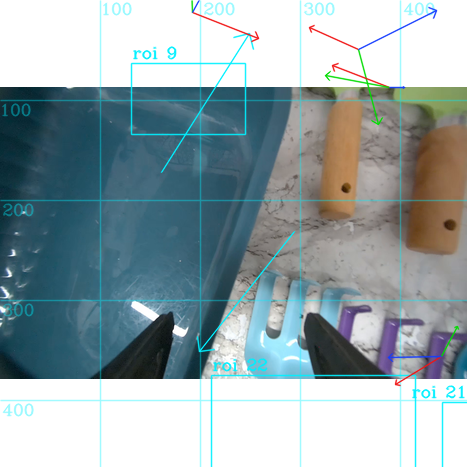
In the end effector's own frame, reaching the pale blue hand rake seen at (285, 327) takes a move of 1.6 inches to the right, 1.4 inches down and 1.0 inches forward.
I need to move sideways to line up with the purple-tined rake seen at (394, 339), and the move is 4.7 inches to the right.
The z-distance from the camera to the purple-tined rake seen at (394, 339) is 4.9 inches.
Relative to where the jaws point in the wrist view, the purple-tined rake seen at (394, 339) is 1.4 inches down.
